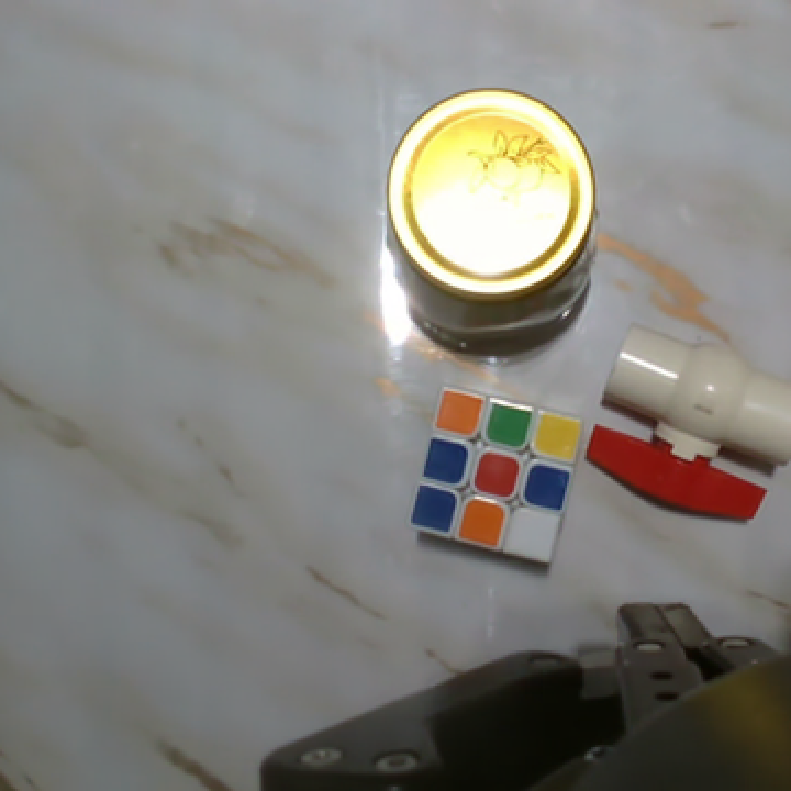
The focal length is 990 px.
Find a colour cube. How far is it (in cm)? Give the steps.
Pixel: (504, 447)
Endpoints: (479, 545), (515, 402)
Apparent span = √((515 − 479)² + (545 − 402)²) = 147 px
Physical span ≈ 5.4 cm
Depth = focal length × physical span / apparent span = 990 × 5.4 / 147 = 36.4 cm
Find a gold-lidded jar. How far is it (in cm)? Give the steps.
Pixel: (488, 168)
Endpoints: (390, 221), (594, 221)
Apparent span = 594 − 390 = 204 px
Physical span ≈ 6.9 cm
Depth = focal length × physical span / apparent span = 990 × 6.9 / 204 = 33.5 cm
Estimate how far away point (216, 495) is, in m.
0.42
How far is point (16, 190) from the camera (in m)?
0.43
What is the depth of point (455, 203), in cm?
33.5
